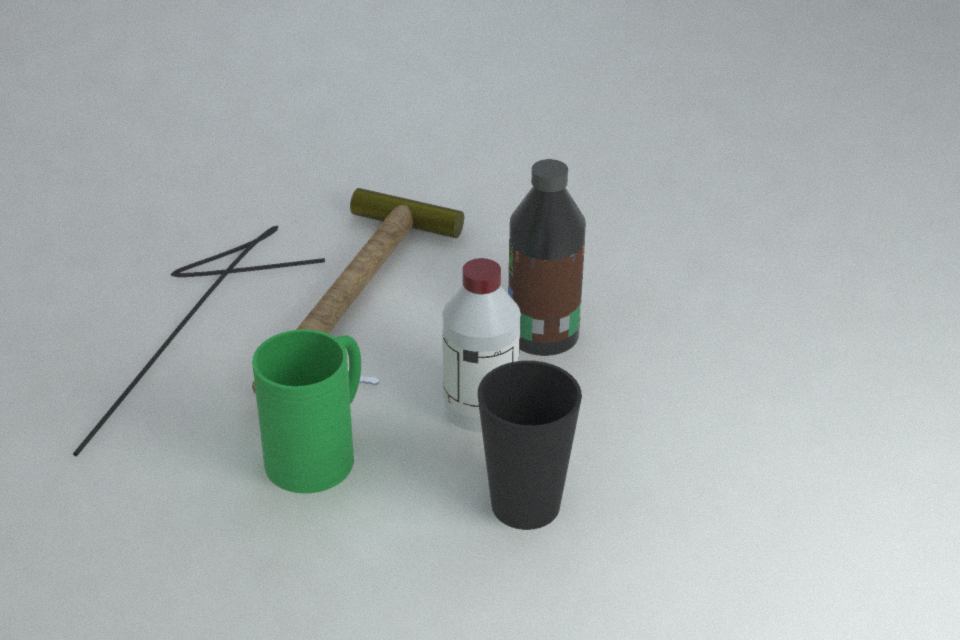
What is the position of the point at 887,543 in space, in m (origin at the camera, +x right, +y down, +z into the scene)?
(0.305, 0.168, 1.090)

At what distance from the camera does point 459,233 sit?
4.622 ft

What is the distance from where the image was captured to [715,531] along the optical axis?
1099mm

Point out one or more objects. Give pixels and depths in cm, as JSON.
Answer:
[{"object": "bottle", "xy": [547, 262], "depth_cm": 120.4}, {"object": "hammer", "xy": [378, 248], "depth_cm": 135.1}]

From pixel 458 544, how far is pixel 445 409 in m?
0.146

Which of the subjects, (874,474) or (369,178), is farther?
(369,178)

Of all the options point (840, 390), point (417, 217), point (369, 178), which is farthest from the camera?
point (369, 178)

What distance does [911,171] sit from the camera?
1508 mm

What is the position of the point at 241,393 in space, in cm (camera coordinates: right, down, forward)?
(-20.0, 6.2, 122.3)

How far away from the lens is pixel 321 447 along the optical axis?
110.4 centimetres

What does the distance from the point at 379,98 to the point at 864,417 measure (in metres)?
0.686

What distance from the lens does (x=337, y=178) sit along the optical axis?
1.491 metres

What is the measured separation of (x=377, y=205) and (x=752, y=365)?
39.9 centimetres

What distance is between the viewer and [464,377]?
3.788 ft

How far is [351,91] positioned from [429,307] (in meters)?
0.414

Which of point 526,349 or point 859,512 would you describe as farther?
point 526,349

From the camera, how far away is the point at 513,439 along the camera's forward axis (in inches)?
40.65

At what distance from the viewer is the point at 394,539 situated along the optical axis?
109.1cm
